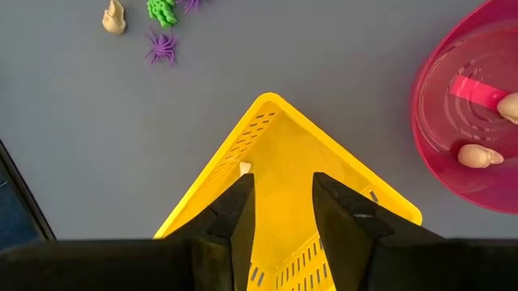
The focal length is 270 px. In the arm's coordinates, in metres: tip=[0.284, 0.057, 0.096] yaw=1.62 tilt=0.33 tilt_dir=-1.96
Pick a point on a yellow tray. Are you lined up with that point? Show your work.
Yellow tray: at (276, 141)
Where the gripper would land: (309, 141)
Error right in the picture ≈ -0.026 m
Error up in the picture ≈ -0.001 m
Picture right, in the arm's axes = (cos(yaw), sin(yaw)) = (cos(1.62), sin(1.62)) = (-0.049, 0.999)
Picture up, in the arm's axes = (-sin(yaw), cos(yaw)) = (-0.999, -0.049)
Move = error right × picture right + error up × picture up = -0.026 × (-0.049, 0.999) + (-0.001) × (-0.999, -0.049) = (0.002, -0.026) m
Goal = tip + move = (0.284, 0.057) + (0.002, -0.026) = (0.286, 0.031) m
Length of the move = √(0.002² + (-0.026)²) = 0.026 m
Lined up (within 0.02 m)? 0.026 ≥ 0.02, so no
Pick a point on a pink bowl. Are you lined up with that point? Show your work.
Pink bowl: at (466, 77)
Where the gripper would land: (309, 141)
Error right in the picture ≈ 0.095 m
Error up in the picture ≈ 0.047 m
Picture right, in the arm's axes = (cos(yaw), sin(yaw)) = (cos(1.62), sin(1.62)) = (-0.049, 0.999)
Picture up, in the arm's axes = (-sin(yaw), cos(yaw)) = (-0.999, -0.049)
Move = error right × picture right + error up × picture up = 0.095 × (-0.049, 0.999) + 0.047 × (-0.999, -0.049) = (-0.052, 0.093) m
Goal = tip + move = (0.284, 0.057) + (-0.052, 0.093) = (0.232, 0.150) m
Length of the move = √((-0.052)² + 0.093²) = 0.107 m
Lined up (within 0.02 m)? 0.107 ≥ 0.02, so no
